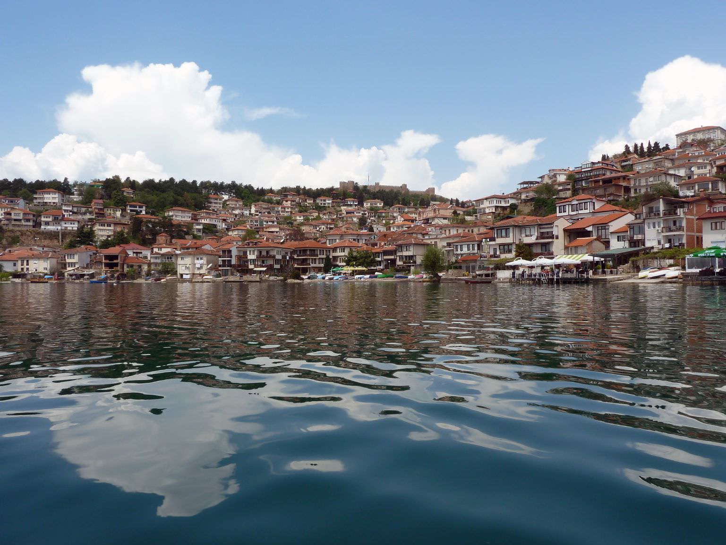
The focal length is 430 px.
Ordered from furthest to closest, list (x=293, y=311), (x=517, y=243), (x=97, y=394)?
(x=517, y=243)
(x=293, y=311)
(x=97, y=394)

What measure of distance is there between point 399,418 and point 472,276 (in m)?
63.1

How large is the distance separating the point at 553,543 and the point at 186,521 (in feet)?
7.77

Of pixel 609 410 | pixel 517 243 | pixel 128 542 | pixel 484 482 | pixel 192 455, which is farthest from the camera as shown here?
pixel 517 243

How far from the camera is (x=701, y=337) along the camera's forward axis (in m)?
10.8

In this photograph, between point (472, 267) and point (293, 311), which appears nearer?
point (293, 311)

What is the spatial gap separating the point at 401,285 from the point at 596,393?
48.7 m

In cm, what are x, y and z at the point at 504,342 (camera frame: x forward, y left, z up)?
(1050, -343, -170)

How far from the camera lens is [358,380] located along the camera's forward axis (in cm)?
684

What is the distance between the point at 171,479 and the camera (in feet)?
11.7

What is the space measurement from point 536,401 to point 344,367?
11.2 feet

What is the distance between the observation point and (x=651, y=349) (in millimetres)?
9289

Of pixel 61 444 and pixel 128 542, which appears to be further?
pixel 61 444

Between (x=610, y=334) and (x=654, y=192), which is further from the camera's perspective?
(x=654, y=192)

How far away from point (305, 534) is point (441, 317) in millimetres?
14419

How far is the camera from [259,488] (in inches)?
133

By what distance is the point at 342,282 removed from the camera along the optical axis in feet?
235

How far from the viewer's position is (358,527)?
2848 millimetres

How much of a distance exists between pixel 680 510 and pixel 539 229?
74.0 metres

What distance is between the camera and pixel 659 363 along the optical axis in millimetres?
7812

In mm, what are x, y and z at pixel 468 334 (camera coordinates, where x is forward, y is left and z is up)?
(12000, -2937, -1731)

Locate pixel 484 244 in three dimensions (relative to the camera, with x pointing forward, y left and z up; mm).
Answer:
(79750, -22394, 5141)

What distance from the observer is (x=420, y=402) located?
18.5ft
